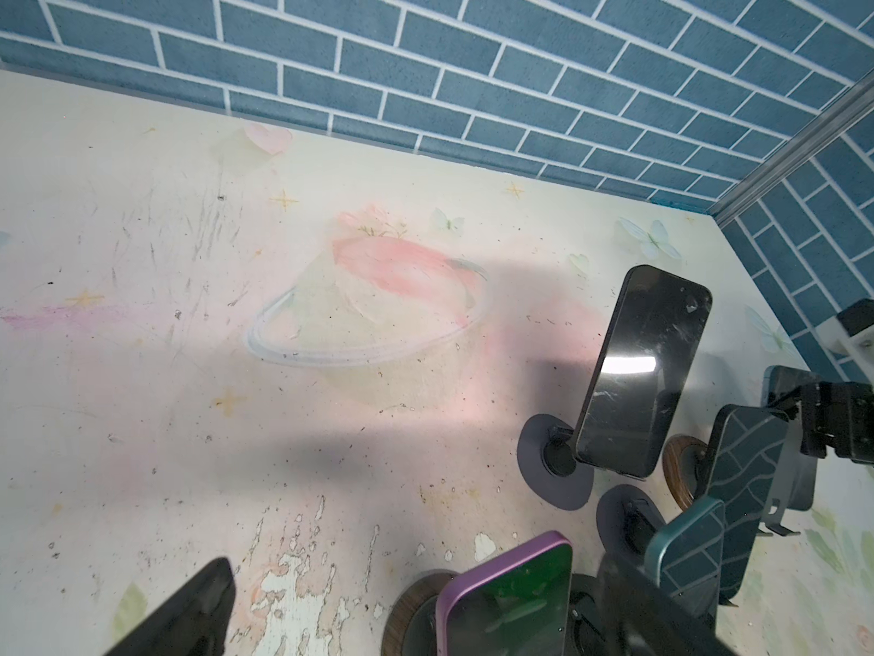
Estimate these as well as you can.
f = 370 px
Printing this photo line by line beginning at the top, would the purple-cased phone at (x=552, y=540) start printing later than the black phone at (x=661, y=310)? yes
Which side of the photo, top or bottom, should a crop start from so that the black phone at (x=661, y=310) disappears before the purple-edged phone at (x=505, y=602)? top
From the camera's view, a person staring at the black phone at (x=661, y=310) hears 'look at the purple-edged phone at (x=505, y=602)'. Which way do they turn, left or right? left
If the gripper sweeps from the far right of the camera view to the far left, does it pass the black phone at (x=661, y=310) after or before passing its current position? before
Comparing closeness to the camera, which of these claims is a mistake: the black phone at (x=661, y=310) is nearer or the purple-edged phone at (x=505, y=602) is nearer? the black phone is nearer
